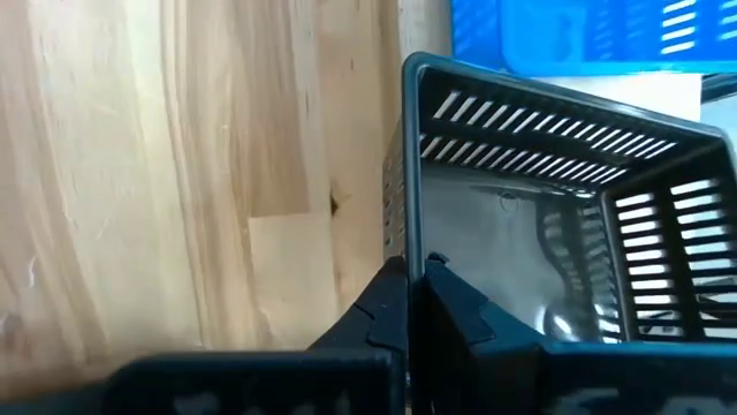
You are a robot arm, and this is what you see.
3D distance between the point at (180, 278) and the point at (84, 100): 3.9 inches.
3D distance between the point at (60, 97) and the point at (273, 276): 5.3 inches.
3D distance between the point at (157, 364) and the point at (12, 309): 8.6 inches.
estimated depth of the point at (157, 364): 1.4 inches.
